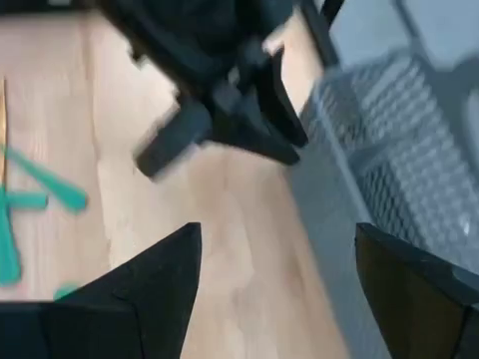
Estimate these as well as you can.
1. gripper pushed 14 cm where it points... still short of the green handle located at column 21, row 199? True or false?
true
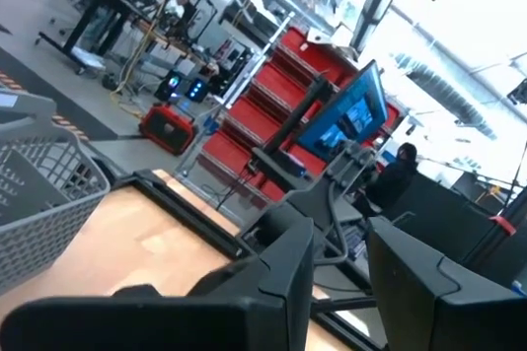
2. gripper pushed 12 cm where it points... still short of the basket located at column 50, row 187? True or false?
true
